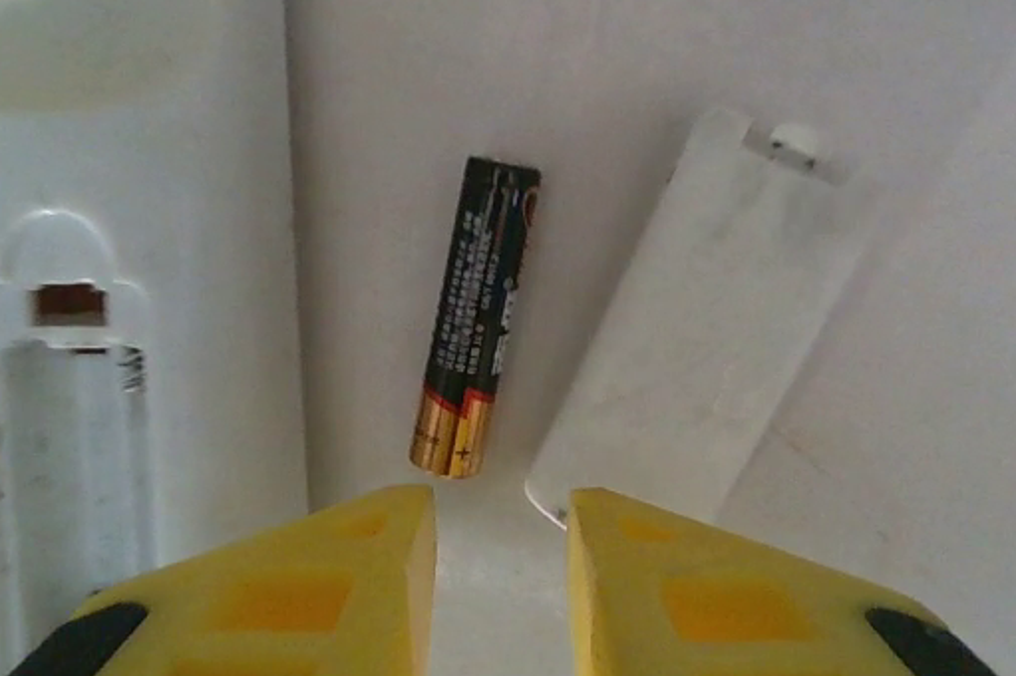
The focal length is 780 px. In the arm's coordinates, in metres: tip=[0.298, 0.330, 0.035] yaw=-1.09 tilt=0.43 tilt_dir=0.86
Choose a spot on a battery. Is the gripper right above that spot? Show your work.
Battery: at (502, 193)
Going straight down, the gripper lands at: (521, 476)
Error right in the picture: about -0.002 m
Error up in the picture: about 0.039 m
Picture right, in the arm's axes = (cos(yaw), sin(yaw)) = (cos(-1.09), sin(-1.09)) = (0.462, -0.887)
Picture up, in the arm's axes = (-sin(yaw), cos(yaw)) = (0.887, 0.462)
Move = error right * picture right + error up * picture up = -0.002 * (0.462, -0.887) + 0.039 * (0.887, 0.462) = (0.034, 0.020) m
Goal = tip + move = (0.298, 0.330) + (0.034, 0.020) = (0.332, 0.350) m
Distance to move = sqrt(0.034^2 + 0.020^2) = 0.039 m
Lined up (within 0.02 m)? 0.039 >= 0.02, so no
